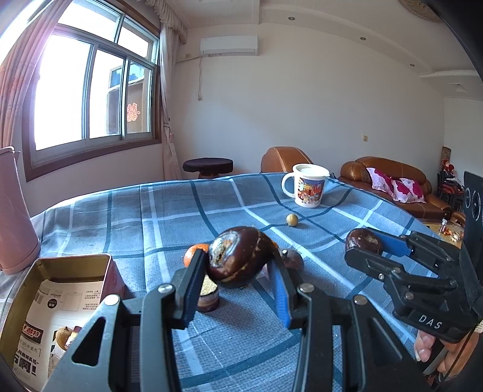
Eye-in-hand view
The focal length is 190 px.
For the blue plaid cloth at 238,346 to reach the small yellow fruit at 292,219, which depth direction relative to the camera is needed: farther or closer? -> Farther.
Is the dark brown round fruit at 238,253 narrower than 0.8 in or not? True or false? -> False.
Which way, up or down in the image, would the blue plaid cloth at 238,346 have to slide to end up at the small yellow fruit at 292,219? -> Up.
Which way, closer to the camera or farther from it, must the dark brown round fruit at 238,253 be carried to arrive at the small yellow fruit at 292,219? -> Farther.
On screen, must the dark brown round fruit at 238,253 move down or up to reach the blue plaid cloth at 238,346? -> Down.
